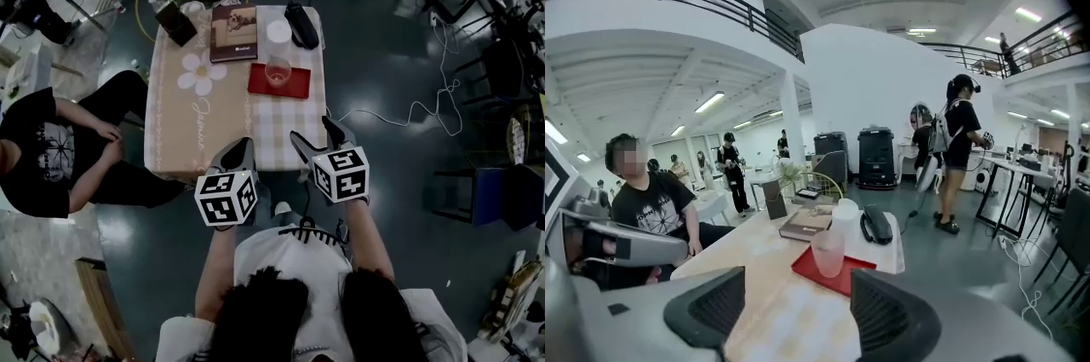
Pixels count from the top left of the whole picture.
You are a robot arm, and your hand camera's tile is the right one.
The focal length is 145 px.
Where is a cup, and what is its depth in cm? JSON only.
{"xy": [827, 252], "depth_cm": 29.7}
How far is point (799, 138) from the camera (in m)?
2.641
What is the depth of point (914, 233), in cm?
123.7
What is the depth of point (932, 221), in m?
1.297
